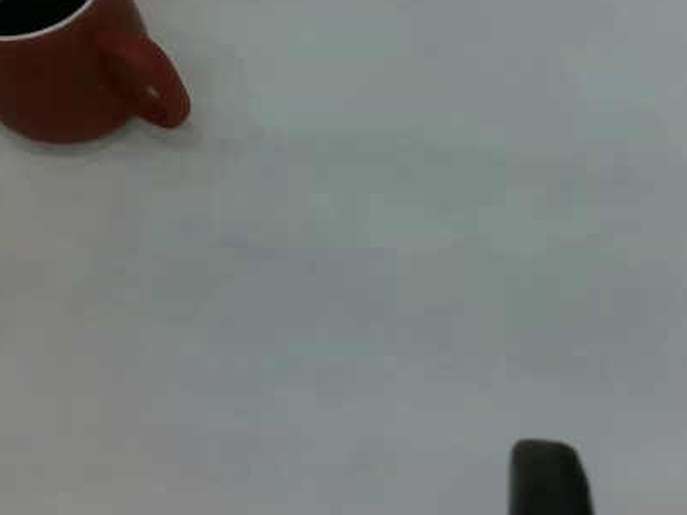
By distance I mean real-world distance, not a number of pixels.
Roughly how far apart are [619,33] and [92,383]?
0.363 metres

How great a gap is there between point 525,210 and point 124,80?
22.4 centimetres

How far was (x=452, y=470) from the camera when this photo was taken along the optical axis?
0.495 m

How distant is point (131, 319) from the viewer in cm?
53.6

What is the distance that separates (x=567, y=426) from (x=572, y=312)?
0.201ft

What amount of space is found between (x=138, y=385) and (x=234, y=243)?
0.296ft

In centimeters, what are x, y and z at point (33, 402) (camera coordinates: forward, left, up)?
(51.8, 15.2, -7.1)

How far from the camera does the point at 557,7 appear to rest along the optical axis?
62.3 cm

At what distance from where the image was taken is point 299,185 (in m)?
0.570

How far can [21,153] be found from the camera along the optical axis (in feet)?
1.916

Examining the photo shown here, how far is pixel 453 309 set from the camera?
1.748 feet

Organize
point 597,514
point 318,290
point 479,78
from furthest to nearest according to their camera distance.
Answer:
point 479,78, point 318,290, point 597,514

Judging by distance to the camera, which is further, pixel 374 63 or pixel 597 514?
pixel 374 63

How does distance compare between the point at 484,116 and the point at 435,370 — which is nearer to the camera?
the point at 435,370

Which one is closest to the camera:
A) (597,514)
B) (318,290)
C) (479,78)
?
(597,514)

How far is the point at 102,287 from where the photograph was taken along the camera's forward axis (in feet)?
1.790

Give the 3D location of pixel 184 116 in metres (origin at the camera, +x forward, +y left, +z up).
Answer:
(0.566, 0.087, 0.078)

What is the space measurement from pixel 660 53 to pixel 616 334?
0.187 m

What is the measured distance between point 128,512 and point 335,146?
223mm

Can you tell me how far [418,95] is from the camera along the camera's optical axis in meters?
0.595

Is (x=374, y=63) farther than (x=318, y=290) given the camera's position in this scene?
Yes

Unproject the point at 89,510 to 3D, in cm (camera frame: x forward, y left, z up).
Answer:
(49.3, 11.8, -11.8)

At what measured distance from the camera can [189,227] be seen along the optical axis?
22.04 inches
